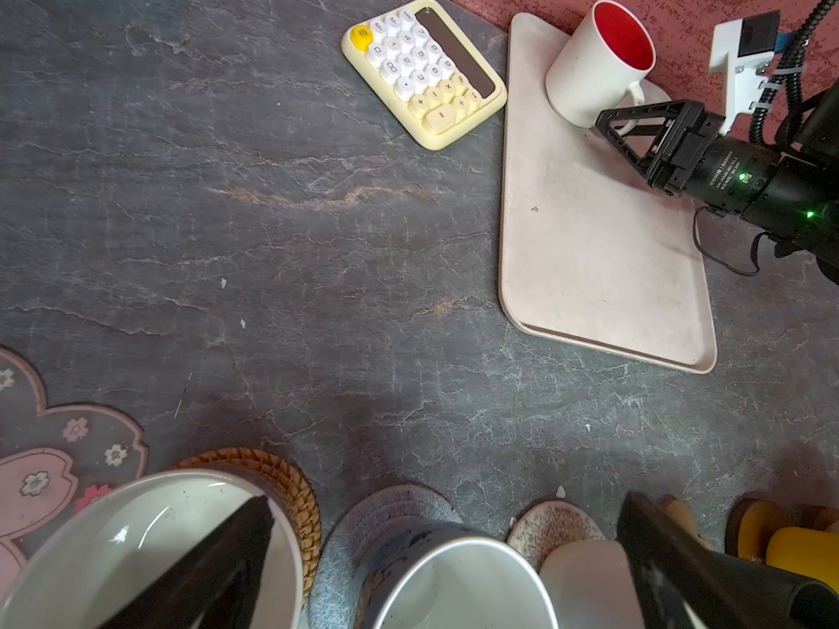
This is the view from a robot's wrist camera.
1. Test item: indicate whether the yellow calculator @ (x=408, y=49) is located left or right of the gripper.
left
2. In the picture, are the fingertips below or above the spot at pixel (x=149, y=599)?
above
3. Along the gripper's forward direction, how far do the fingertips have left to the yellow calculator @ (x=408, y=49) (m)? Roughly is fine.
about 0.34 m
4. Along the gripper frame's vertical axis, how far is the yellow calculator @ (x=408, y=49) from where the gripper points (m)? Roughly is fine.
up by 0.14 m
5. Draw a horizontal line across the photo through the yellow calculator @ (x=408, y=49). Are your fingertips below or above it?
below
